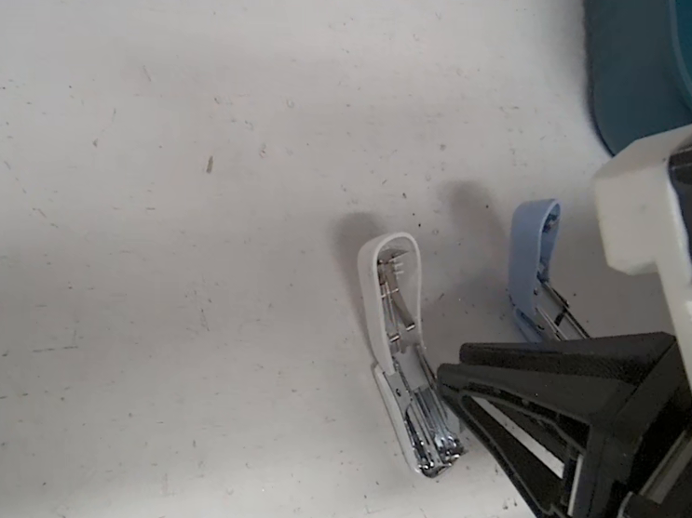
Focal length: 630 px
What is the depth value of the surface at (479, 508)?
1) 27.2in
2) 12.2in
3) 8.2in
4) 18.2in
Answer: 2
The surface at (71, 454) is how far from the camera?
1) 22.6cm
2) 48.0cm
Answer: 1
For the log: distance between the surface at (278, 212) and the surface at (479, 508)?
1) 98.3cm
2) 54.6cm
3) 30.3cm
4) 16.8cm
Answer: 4
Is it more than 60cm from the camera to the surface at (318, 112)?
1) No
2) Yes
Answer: 1
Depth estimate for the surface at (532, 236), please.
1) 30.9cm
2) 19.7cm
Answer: 1
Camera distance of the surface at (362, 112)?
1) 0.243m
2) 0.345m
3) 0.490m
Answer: 2
